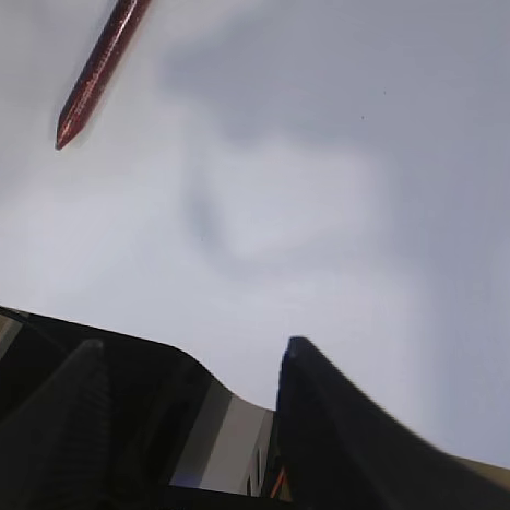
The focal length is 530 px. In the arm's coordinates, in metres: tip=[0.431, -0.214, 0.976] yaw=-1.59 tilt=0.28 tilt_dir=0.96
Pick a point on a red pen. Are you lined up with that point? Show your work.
Red pen: at (123, 21)
Where the gripper would land: (260, 201)
Gap right in the picture ≈ -0.074 m
Gap up in the picture ≈ 0.092 m
Picture right, in the arm's axes = (cos(yaw), sin(yaw)) = (cos(-1.59), sin(-1.59)) = (-0.019, -1.000)
Picture up, in the arm's axes = (-sin(yaw), cos(yaw)) = (1.000, -0.019)
Move = gap right · picture right + gap up · picture up = -0.074 · (-0.019, -1.000) + 0.092 · (1.000, -0.019) = (0.093, 0.072) m
Goal = tip + move = (0.431, -0.214) + (0.093, 0.072) = (0.524, -0.142) m
Length of the move = √(0.093² + 0.072²) = 0.118 m
Lined up (within 0.02 m)? 0.118 ≥ 0.02, so no
